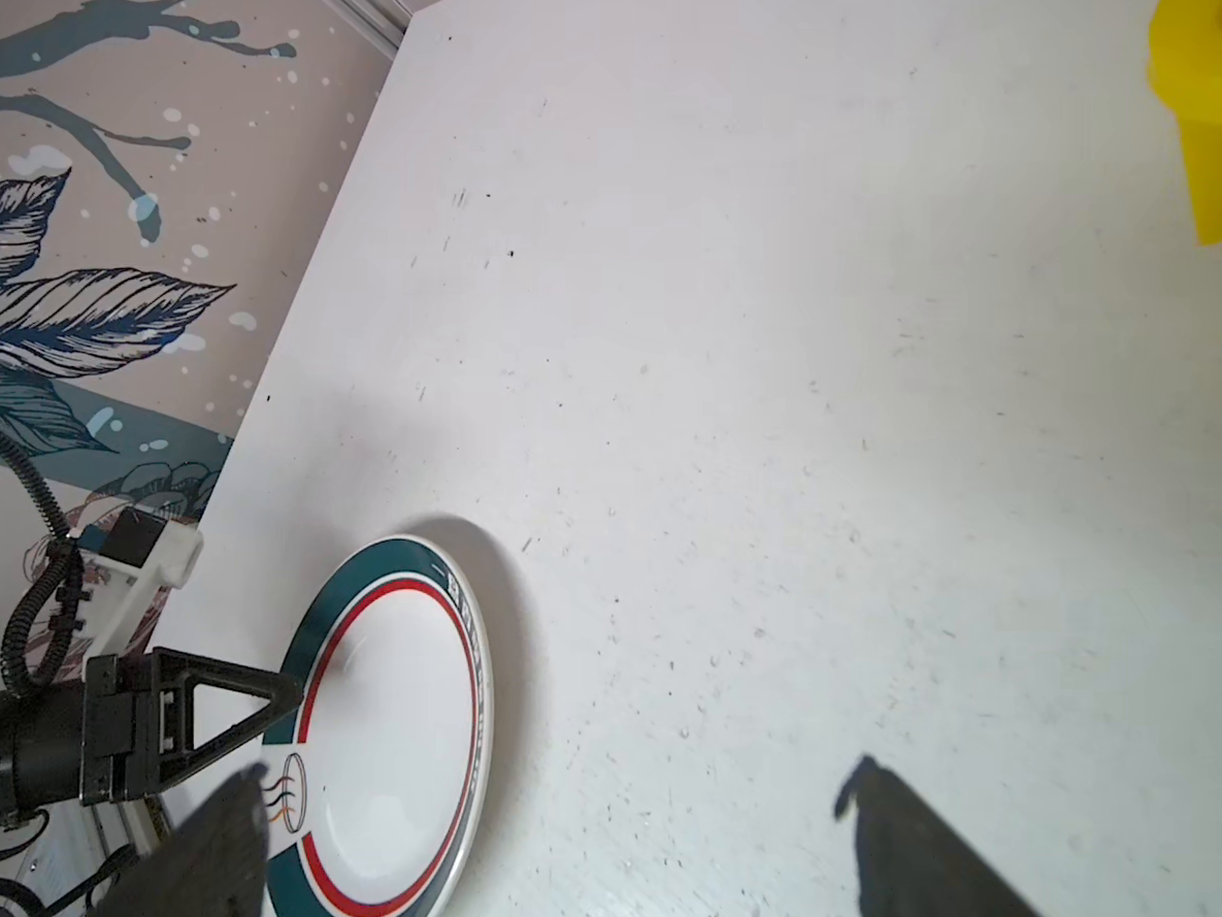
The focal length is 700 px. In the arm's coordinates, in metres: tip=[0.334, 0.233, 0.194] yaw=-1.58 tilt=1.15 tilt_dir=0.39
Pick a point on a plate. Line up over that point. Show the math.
Plate: at (375, 758)
Going straight down, the gripper lands at: (944, 823)
Error right in the picture ≈ -0.287 m
Error up in the picture ≈ 0.037 m
Picture right, in the arm's axes = (cos(yaw), sin(yaw)) = (cos(-1.58), sin(-1.58)) = (-0.009, -1.000)
Picture up, in the arm's axes = (-sin(yaw), cos(yaw)) = (1.000, -0.009)
Move = error right × picture right + error up × picture up = -0.287 × (-0.009, -1.000) + 0.037 × (1.000, -0.009) = (0.040, 0.287) m
Target = tip + move = (0.334, 0.233) + (0.040, 0.287) = (0.374, 0.520) m
Length of the move = √(0.040² + 0.287²) = 0.290 m
Lined up before the move (within 0.02 m)? 0.290 ≥ 0.02, so no
